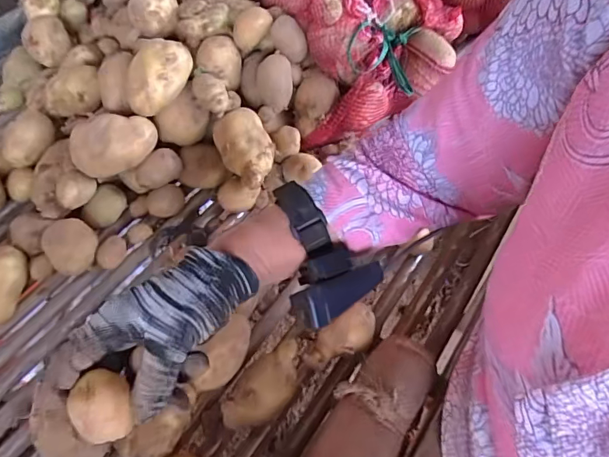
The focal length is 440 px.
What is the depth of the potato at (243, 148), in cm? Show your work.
Opposite edges: (224, 114), (262, 185)
Actual size ≈ 10.1 cm
Apparent size = sqrt((262 - 224)^2 + (185 - 114)^2) = 81 px
Distance from the camera = focal length * actual size / apparent size = 440 * 10.1 / 81 = 54.9 cm
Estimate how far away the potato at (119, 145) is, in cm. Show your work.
Opposite edges: (69, 143), (157, 143)
Actual size ≈ 10.3 cm
Apparent size = 157 - 69 = 88 px
Distance from the camera = focal length * actual size / apparent size = 440 * 10.3 / 88 = 51.5 cm
